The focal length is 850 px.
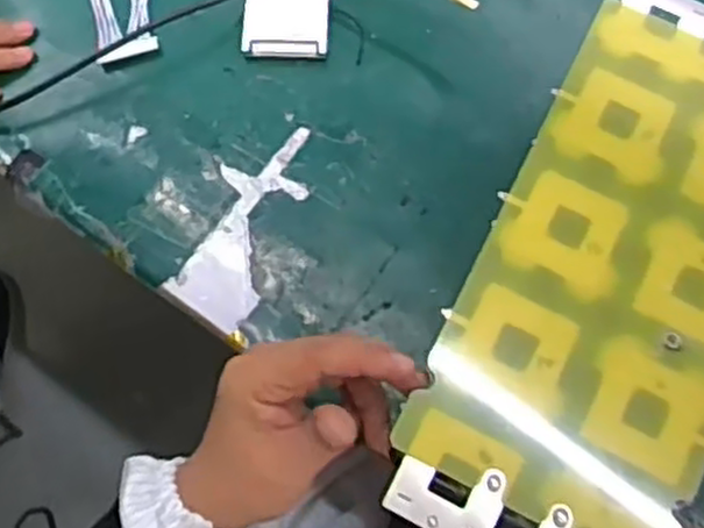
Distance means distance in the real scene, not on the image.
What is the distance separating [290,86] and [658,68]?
0.863 feet

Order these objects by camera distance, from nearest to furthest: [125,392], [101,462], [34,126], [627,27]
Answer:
[627,27] → [34,126] → [101,462] → [125,392]

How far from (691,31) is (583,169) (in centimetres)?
10.8

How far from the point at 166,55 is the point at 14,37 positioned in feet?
0.352

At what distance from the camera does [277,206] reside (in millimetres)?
586

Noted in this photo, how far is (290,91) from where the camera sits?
1.988 ft

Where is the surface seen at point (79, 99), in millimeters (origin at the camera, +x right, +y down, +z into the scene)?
(-190, -116, 603)

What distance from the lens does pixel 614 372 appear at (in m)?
0.412

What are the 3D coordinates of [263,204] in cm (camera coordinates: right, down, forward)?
(-6.0, -4.1, 58.6)

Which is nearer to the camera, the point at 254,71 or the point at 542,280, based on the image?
the point at 542,280

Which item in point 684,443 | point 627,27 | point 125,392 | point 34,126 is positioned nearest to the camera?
point 684,443

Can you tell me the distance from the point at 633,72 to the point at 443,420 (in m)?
0.216

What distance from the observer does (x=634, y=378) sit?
1.348ft

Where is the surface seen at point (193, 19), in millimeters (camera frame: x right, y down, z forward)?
(-115, -178, 616)

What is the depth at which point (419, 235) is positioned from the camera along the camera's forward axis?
0.575m

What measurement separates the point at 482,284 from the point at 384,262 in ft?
0.505

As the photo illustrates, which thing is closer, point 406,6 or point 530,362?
point 530,362

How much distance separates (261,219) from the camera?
0.584 m

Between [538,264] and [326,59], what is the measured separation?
0.868ft

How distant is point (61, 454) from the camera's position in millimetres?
1161

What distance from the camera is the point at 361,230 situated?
58.2cm

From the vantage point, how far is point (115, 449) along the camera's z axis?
1.157 m
